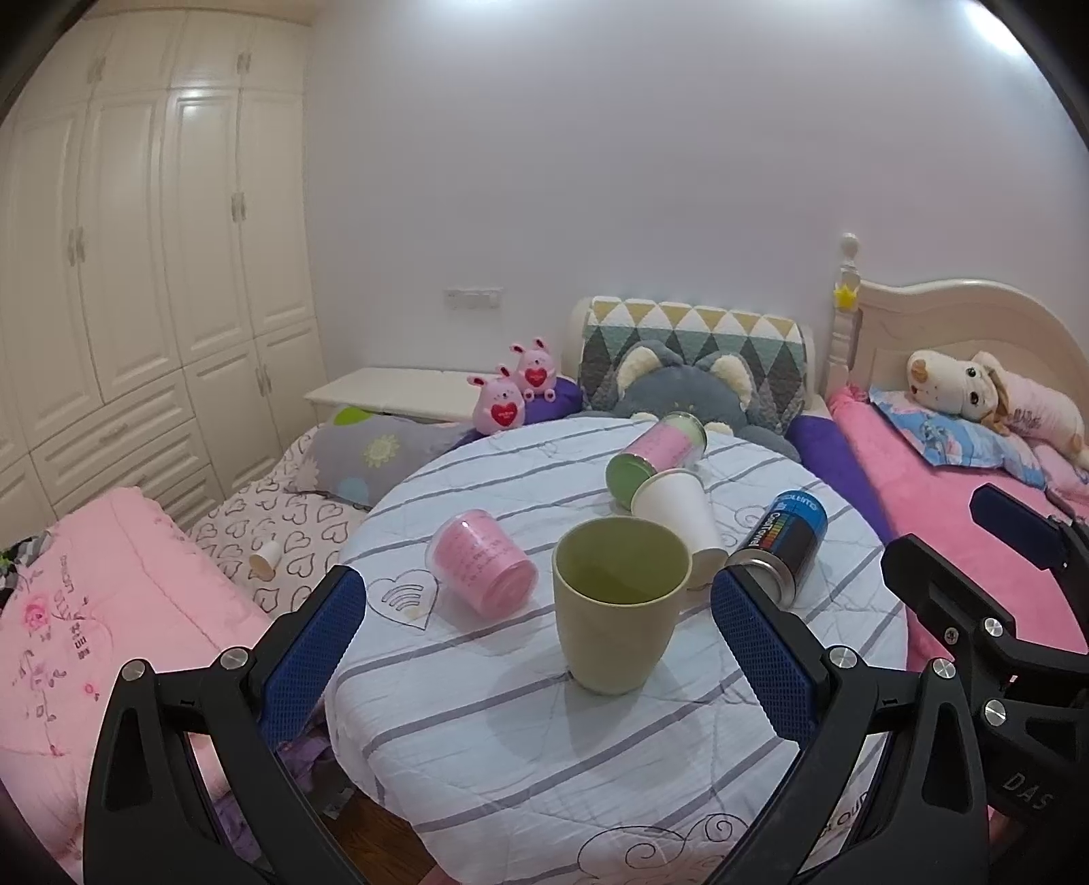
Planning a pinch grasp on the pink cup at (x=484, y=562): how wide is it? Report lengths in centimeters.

5.8 centimeters.

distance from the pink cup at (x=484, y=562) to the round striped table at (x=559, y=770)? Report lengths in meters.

0.151 meters.

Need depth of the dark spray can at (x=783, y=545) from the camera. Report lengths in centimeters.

26.5 centimeters.

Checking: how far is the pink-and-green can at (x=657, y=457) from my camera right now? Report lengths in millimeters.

396 millimeters.

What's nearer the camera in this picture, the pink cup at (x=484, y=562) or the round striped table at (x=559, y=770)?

The round striped table.

